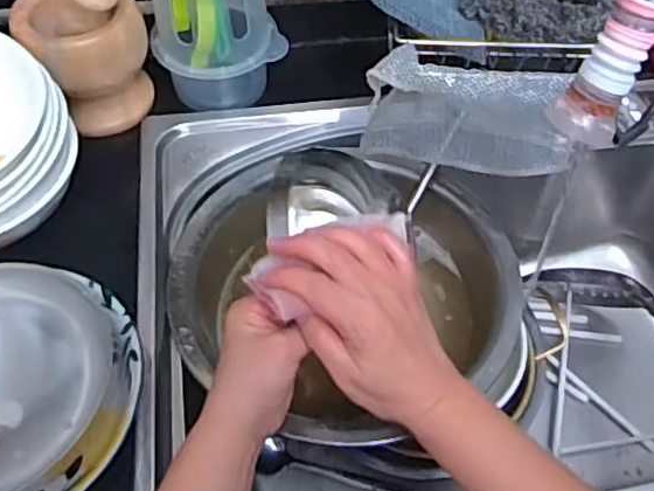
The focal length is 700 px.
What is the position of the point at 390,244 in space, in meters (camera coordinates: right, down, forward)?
(0.043, -0.001, 0.459)

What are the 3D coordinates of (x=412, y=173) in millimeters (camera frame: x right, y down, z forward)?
(82, -68, 648)

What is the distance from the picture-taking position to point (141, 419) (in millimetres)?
500

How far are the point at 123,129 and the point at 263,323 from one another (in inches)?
11.41

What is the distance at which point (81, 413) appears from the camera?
46.9cm

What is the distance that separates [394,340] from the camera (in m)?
0.442

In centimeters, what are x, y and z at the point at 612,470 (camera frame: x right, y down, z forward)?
(28.0, 21.9, 67.7)

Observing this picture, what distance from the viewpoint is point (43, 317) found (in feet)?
1.561

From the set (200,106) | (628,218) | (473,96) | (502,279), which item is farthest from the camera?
(628,218)

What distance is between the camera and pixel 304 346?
460 mm

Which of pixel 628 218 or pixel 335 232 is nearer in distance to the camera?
pixel 335 232

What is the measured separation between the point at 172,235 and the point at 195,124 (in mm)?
115

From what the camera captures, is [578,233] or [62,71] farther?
[578,233]

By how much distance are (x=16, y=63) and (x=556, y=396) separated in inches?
22.53

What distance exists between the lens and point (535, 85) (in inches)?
19.62

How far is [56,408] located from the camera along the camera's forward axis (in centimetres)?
47.3

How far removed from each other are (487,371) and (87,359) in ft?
0.929

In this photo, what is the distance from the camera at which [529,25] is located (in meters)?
0.527

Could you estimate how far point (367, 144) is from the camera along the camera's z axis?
61.2 centimetres

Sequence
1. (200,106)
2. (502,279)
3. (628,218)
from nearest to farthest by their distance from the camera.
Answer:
1. (502,279)
2. (200,106)
3. (628,218)

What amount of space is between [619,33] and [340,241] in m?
0.207

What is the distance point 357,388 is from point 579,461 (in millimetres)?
366
